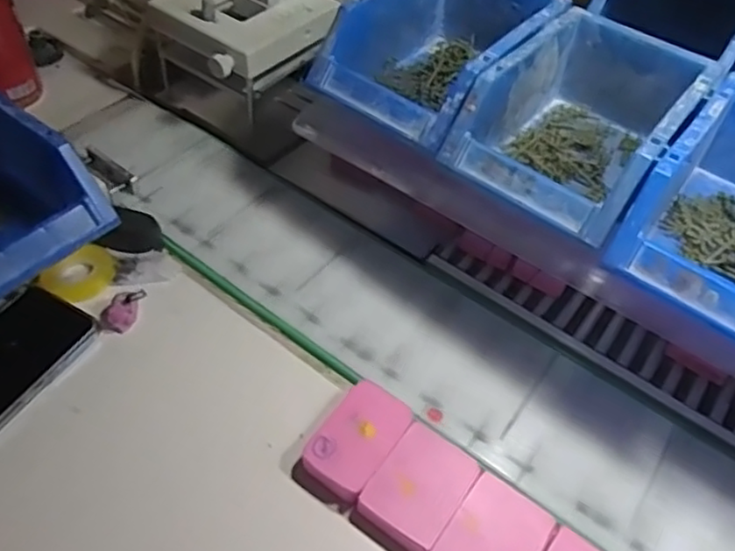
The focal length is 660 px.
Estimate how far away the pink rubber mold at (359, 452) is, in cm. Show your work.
Edge pixels: (386, 391), (313, 495)
True size ≈ 8.4 cm
Apparent size = √((386 − 313)² + (495 − 391)²) = 127 px
Depth = focal length × true size / apparent size = 660 × 8.4 / 127 = 43.7 cm
